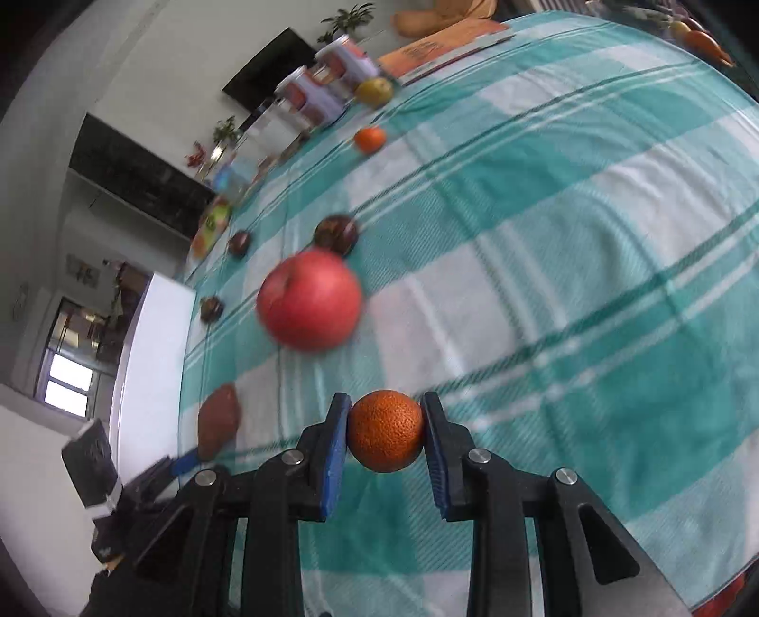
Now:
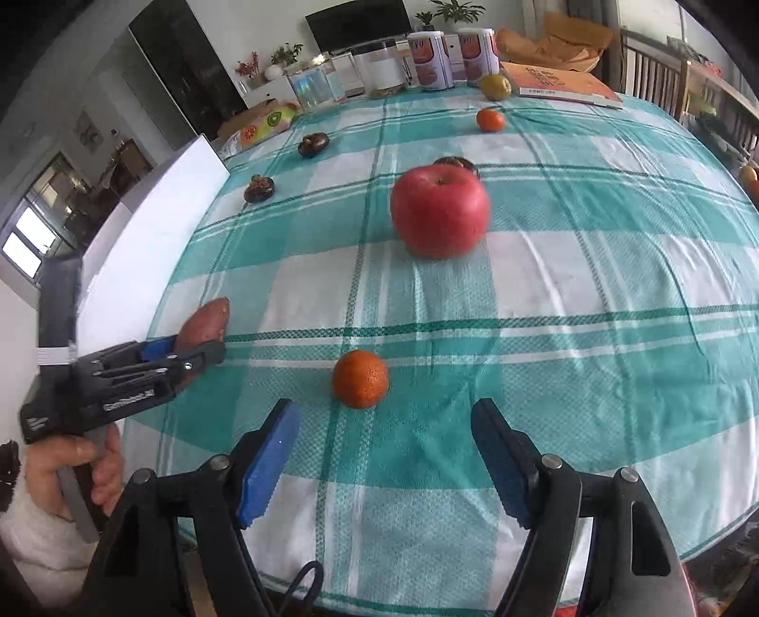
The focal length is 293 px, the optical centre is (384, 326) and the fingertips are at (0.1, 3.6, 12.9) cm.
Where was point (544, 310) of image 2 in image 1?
[436, 377]
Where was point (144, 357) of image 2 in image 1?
[175, 473]
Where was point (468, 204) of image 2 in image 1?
[315, 300]
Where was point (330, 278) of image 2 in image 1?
[266, 391]
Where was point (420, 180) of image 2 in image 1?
[272, 290]
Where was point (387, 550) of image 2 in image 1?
out of view
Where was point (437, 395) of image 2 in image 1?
[349, 494]
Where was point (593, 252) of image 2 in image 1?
[499, 259]
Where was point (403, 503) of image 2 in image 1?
[346, 585]
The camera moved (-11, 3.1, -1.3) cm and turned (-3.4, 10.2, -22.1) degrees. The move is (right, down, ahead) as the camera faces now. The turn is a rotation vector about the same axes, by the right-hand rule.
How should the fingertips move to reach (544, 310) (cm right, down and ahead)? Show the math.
In image 1: (436, 377)
Lens distortion: too large to triangulate
Depth by eye ≈ 16.6 cm
Right of the camera ≈ 10.2 cm
Down from the camera ≈ -1.1 cm
Offset = (right, down, depth) - fingertips = (10.2, -1.1, 16.6) - (0.1, 3.6, 12.9) = (10.1, -4.7, 3.7) cm
Would the fingertips close on that exact spot? no
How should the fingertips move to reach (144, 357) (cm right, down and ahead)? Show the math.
In image 1: (175, 473)
Lens distortion: too large to triangulate
Depth by eye ≈ 18.5 cm
Right of the camera ≈ -20.3 cm
Down from the camera ≈ 2.6 cm
Offset = (right, down, depth) - fingertips = (-20.3, 2.6, 18.5) - (0.1, 3.6, 12.9) = (-20.4, -1.0, 5.6) cm
Would the fingertips close on that exact spot? no
